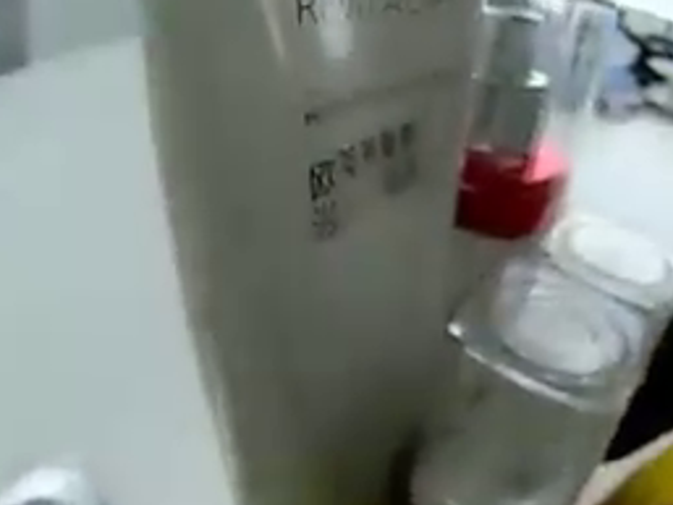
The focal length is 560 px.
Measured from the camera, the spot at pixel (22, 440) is 19.6 cm away.
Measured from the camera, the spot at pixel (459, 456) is 7.8 cm away.
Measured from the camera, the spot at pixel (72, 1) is 198.9 cm away.
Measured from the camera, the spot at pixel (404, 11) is 5.8 cm away.
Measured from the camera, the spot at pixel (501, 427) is 7.1 cm away.
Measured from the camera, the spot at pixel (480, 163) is 9.8 cm away.
